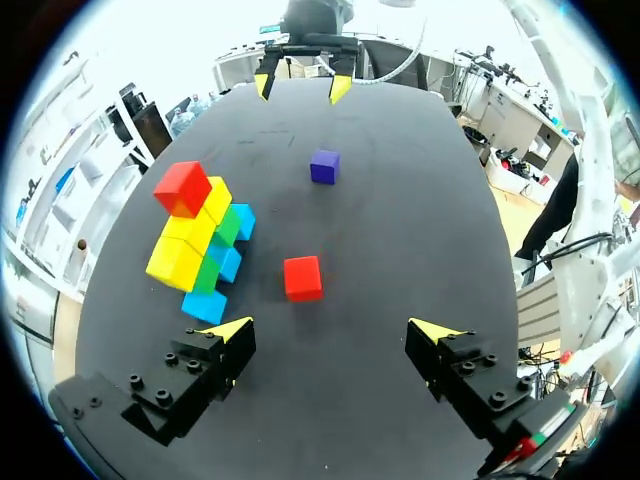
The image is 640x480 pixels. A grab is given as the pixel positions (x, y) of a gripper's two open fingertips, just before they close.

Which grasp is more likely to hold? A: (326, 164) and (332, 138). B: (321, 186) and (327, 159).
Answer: B

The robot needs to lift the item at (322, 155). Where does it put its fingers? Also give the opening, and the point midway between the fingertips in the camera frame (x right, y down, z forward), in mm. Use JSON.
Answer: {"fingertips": [[307, 169], [345, 174]], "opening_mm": 53, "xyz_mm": [-5, -96, 265]}

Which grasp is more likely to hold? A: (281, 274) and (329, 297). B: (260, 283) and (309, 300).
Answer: A

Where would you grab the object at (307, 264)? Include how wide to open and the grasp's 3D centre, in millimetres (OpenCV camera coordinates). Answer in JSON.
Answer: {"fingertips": [[278, 286], [333, 280]], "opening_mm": 52, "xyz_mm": [-22, 36, 192]}

